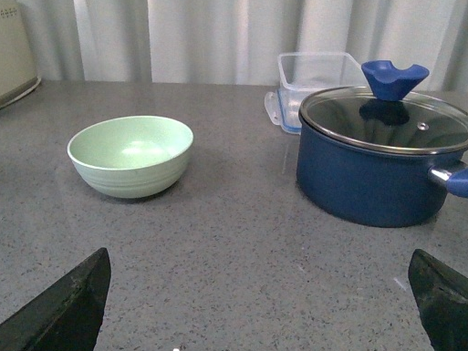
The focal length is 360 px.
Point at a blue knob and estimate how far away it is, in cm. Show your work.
Location: (395, 77)
Endpoints: (368, 80), (421, 80)
Span in the image = 421 - 368 = 53 px
Actual span ≈ 4.7 cm
Depth = focal length · actual span / span in the image = 360 · 4.7 / 53 = 31.9 cm
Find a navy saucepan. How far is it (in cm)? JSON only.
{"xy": [378, 177], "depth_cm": 32.2}
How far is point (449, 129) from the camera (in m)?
0.34
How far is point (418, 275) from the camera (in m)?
0.10
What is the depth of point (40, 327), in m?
0.07
